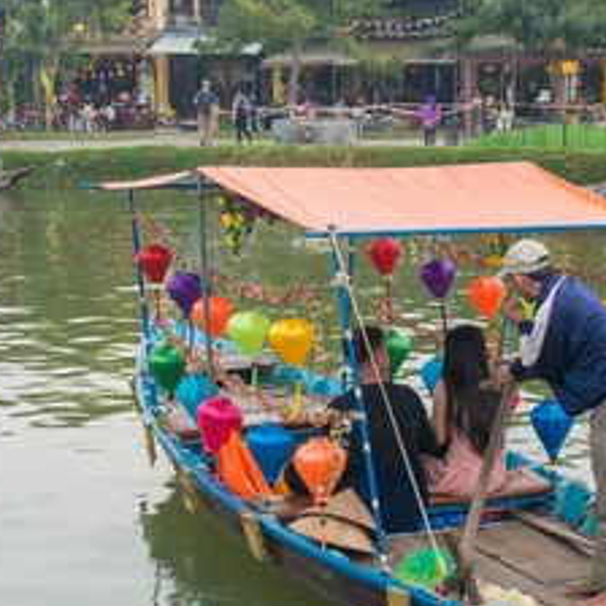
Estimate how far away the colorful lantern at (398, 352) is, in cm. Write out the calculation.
Edges: (396, 329), (396, 375)
Real size ≈ 33.2 cm
Size in pixels = 375 - 329 = 46 px
Focal length ≈ 1310 px
Distance from the camera = focal length × real size / size in pixels = 1310 × 33.2 / 46 = 945.5 cm
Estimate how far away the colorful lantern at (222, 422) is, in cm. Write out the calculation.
Edges: (214, 395), (214, 458)
Real size ≈ 36.4 cm
Size in pixels = 458 - 395 = 63 px
Distance from the camera = focal length × real size / size in pixels = 1310 × 36.4 / 63 = 756.9 cm
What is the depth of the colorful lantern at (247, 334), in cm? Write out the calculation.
Edges: (248, 310), (248, 357)
Real size ≈ 28.9 cm
Size in pixels = 357 - 310 = 47 px
Distance from the camera = focal length × real size / size in pixels = 1310 × 28.9 / 47 = 805.5 cm
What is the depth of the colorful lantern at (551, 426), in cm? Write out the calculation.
Edges: (532, 409), (564, 442)
Real size ≈ 29.8 cm
Size in pixels = √((564 - 532)² + (442 - 409)²) = 46 px
Distance from the camera = focal length × real size / size in pixels = 1310 × 29.8 / 46 = 848.7 cm
